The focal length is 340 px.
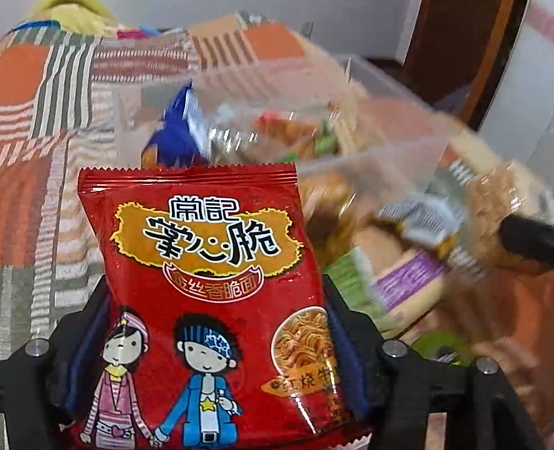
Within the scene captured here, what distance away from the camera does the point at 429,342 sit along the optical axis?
17.1 centimetres

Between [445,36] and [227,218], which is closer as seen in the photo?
[227,218]

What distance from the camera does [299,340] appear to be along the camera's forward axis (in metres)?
0.090

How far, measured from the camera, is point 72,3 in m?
1.030

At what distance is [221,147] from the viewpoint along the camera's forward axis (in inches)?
9.68

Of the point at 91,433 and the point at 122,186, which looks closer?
the point at 91,433

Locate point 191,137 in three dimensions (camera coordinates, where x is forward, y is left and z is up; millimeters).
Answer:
(196, 51, 53)

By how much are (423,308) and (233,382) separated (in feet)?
0.527

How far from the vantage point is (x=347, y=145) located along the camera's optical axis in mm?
286

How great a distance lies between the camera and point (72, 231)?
0.249 m

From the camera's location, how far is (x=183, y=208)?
0.112m

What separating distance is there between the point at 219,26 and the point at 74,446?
2.592ft

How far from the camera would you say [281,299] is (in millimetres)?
98

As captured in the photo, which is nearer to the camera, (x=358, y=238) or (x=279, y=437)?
(x=279, y=437)

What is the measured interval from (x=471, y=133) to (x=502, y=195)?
0.297m

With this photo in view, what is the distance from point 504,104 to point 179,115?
1.359 metres

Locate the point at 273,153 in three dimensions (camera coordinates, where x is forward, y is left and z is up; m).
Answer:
(0.268, 0.002, 0.057)

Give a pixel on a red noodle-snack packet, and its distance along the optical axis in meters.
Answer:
(200, 279), 0.096 meters
